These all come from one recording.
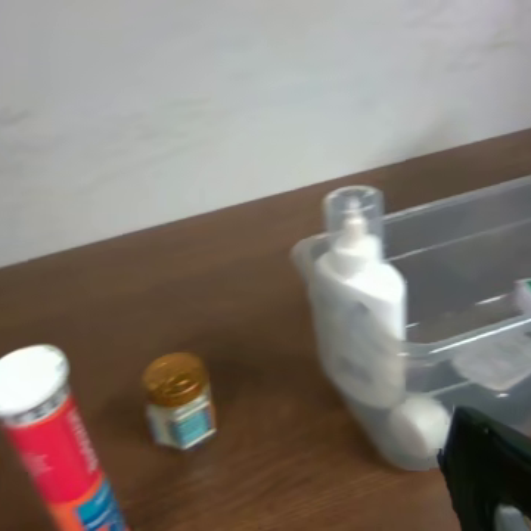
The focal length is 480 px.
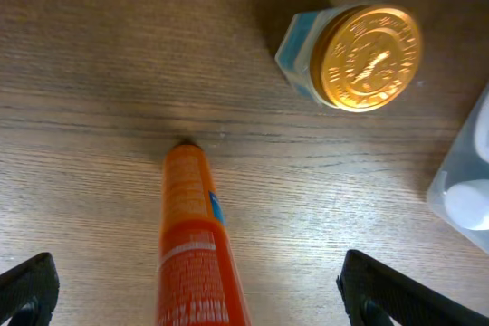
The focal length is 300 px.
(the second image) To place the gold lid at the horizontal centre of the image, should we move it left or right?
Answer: left
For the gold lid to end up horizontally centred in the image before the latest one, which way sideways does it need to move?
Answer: right
